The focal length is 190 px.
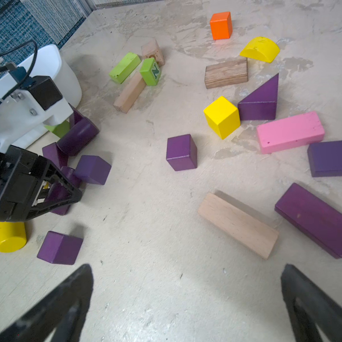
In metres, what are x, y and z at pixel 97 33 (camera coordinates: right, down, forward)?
(-0.194, -0.342, 0.528)

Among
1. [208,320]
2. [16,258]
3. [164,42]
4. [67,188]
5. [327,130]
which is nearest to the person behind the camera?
[208,320]

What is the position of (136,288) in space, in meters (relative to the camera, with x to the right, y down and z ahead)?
(-0.035, 0.115, 0.206)

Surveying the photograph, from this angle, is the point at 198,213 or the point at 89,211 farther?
the point at 89,211

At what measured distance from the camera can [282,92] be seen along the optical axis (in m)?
0.23

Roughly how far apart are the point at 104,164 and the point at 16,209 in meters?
0.11

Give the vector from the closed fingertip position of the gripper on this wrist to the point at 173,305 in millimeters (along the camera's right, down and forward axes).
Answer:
(-6, 69, 90)

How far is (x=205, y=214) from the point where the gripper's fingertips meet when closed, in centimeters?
10.2

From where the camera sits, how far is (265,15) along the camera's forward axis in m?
0.30

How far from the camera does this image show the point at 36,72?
1.479 feet

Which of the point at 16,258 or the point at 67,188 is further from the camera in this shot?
the point at 16,258

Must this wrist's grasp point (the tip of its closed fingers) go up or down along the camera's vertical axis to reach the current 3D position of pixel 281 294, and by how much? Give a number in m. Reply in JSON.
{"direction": "down", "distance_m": 0.047}

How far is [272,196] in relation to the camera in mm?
188

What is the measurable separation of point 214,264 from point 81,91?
41.2cm

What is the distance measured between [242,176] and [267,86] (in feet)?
0.33

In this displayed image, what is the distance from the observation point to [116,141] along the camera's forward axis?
317 mm

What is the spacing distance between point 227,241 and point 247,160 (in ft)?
0.29

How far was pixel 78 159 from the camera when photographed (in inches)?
13.15

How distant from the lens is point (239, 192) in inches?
7.99

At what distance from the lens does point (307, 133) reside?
184 mm

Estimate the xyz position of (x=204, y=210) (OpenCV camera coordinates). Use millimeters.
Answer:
(35, 37, 196)

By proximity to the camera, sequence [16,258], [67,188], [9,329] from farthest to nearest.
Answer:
1. [16,258]
2. [67,188]
3. [9,329]

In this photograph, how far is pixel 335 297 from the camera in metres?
0.14

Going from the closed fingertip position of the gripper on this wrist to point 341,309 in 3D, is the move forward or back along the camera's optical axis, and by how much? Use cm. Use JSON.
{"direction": "back", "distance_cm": 3.3}

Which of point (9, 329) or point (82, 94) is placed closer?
point (9, 329)

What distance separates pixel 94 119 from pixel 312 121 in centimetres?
33.9

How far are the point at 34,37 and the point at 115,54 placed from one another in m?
0.33
